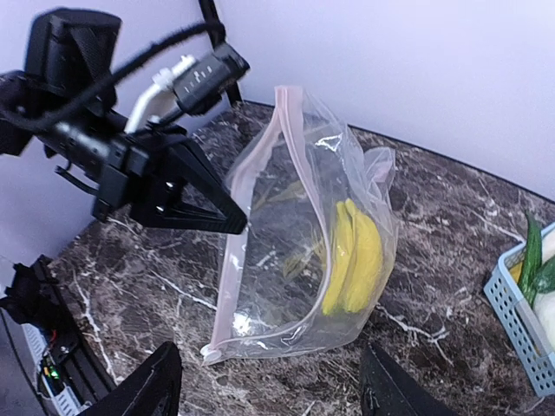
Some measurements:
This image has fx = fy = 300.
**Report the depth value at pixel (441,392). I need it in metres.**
Depth: 0.281 m.

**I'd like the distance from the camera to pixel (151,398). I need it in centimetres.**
I'd say 6.7 cm.

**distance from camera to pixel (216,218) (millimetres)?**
I'd estimate 220 mm.

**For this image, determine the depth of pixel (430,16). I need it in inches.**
15.8 in from the camera.

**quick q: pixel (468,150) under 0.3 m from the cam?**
Nope.

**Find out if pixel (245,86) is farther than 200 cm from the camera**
Nope.

